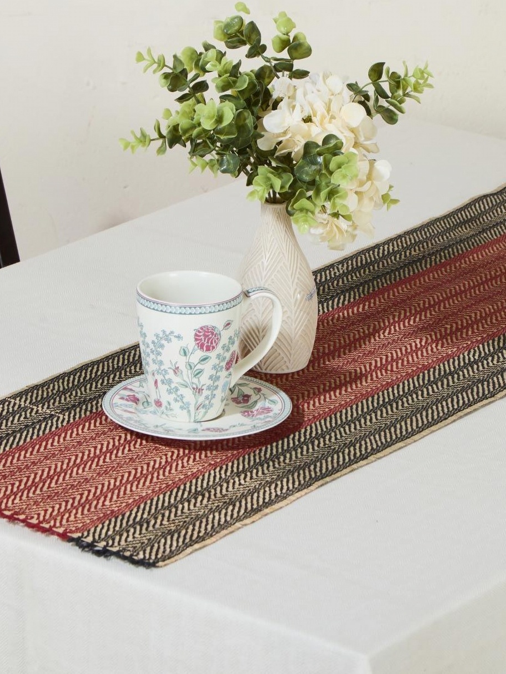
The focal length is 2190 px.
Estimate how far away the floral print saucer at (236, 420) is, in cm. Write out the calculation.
Edge pixels: (101, 408), (291, 410)
True size ~ 15.7 cm
Size in pixels = sqrt((291 - 101)**2 + (410 - 408)**2) = 190 px
Depth = focal length * true size / size in pixels = 2190 * 15.7 / 190 = 181.0 cm
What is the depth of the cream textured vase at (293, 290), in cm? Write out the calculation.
Edge pixels: (281, 205), (278, 374)
True size ~ 14.7 cm
Size in pixels = sqrt((281 - 278)**2 + (374 - 205)**2) = 169 px
Depth = focal length * true size / size in pixels = 2190 * 14.7 / 169 = 190.5 cm
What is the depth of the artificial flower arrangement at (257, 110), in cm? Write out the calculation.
Edge pixels: (135, 61), (378, 151)
True size ~ 21.6 cm
Size in pixels = sqrt((378 - 135)**2 + (151 - 61)**2) = 259 px
Depth = focal length * true size / size in pixels = 2190 * 21.6 / 259 = 182.6 cm
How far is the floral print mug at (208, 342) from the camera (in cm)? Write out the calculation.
Edge pixels: (205, 271), (205, 422)
True size ~ 12.3 cm
Size in pixels = 422 - 271 = 151 px
Depth = focal length * true size / size in pixels = 2190 * 12.3 / 151 = 178.4 cm
